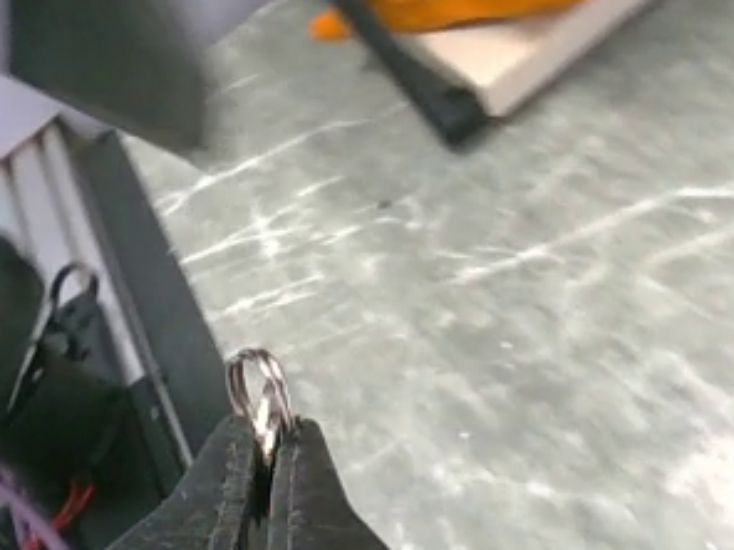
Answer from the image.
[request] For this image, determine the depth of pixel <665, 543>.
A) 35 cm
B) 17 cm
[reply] A)
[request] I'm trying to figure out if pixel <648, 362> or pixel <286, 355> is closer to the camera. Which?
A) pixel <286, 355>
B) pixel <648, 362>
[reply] B)
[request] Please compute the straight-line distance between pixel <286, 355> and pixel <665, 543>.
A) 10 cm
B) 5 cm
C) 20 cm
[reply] C)
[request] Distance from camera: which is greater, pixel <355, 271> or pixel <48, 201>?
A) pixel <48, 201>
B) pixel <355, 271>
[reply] A)
